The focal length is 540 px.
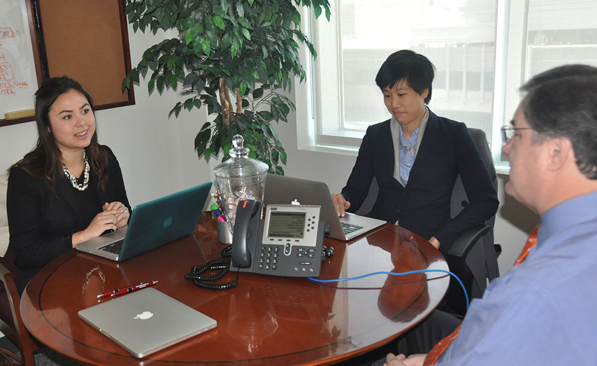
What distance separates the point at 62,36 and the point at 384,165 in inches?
80.9

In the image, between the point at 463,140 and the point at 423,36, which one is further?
the point at 423,36

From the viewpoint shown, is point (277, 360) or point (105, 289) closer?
point (277, 360)

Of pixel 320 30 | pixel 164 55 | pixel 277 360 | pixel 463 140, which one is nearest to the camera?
pixel 277 360

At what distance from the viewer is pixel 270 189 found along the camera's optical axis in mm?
2010

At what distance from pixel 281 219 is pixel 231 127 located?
1.46 metres

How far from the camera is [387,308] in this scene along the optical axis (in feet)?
4.77

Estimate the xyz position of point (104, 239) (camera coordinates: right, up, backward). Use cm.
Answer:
(-75, -22, -208)

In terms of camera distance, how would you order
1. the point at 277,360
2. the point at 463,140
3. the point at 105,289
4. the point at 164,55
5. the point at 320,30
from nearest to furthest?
the point at 277,360 → the point at 105,289 → the point at 463,140 → the point at 164,55 → the point at 320,30

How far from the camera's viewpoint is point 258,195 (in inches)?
79.1

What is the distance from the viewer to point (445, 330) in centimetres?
176

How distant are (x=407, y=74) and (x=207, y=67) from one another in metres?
1.12

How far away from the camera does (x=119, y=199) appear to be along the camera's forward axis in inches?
100

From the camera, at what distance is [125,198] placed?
8.49ft

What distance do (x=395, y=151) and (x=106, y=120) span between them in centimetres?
199

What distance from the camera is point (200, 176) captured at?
3967 millimetres

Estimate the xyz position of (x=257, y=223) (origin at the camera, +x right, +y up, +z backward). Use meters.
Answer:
(-0.13, -0.13, -1.69)

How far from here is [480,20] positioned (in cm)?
289

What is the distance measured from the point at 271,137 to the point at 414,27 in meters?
1.06

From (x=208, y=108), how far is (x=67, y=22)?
977 mm

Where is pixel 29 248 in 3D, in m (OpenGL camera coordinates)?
(-1.04, -0.25, -2.08)

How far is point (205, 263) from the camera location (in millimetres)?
1816
